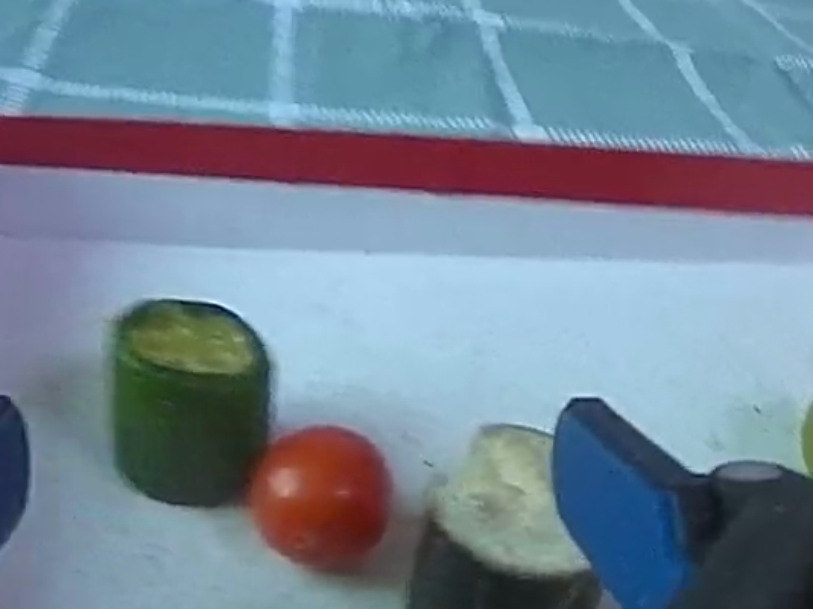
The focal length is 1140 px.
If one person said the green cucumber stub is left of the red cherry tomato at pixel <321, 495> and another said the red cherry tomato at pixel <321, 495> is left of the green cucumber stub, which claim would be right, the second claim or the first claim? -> the first claim
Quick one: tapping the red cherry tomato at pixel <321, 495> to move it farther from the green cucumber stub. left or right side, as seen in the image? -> left
